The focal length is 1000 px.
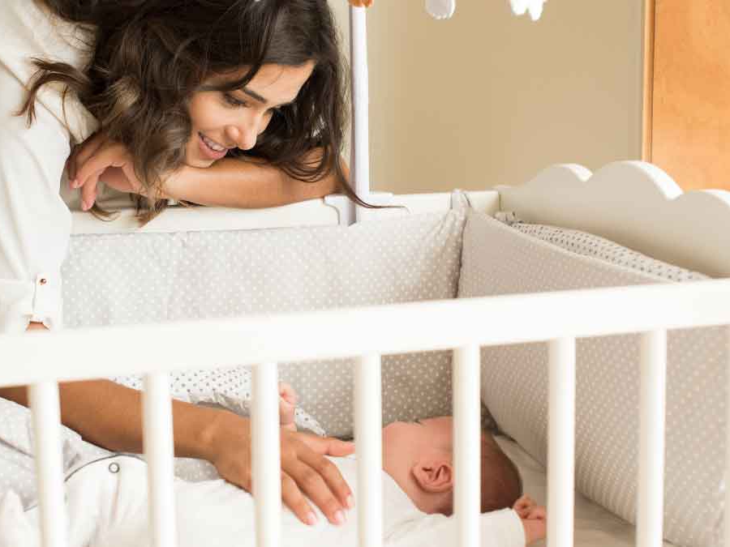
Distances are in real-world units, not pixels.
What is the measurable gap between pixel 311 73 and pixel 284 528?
60cm

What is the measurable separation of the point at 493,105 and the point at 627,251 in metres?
1.68

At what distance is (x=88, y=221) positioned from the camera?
1362 millimetres

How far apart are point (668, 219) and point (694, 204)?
59 mm

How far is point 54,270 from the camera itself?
116 cm

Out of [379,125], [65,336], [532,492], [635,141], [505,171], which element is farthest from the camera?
[379,125]

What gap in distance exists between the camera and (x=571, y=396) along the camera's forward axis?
80 centimetres

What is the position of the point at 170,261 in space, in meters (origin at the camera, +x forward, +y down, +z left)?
(1.40, -0.02, 0.27)

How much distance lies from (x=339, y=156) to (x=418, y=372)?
0.33m

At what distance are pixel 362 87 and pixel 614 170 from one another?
364 mm

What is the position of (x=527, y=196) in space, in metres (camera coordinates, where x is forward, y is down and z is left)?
(1.46, -0.11, -0.24)

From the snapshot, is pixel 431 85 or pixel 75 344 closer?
pixel 75 344

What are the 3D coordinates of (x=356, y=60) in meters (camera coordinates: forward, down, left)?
(1.33, -0.28, 0.01)

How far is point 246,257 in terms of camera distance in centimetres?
142

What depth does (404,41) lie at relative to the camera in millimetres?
3137

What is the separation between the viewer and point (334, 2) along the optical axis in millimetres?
2977

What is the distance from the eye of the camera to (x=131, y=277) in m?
1.39

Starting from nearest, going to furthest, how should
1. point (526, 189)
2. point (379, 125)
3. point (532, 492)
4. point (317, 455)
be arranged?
point (317, 455), point (532, 492), point (526, 189), point (379, 125)

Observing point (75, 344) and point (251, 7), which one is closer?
point (75, 344)

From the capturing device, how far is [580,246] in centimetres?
118

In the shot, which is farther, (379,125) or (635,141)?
(379,125)

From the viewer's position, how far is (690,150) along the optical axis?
1.96 meters

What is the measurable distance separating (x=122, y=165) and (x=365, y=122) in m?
0.33
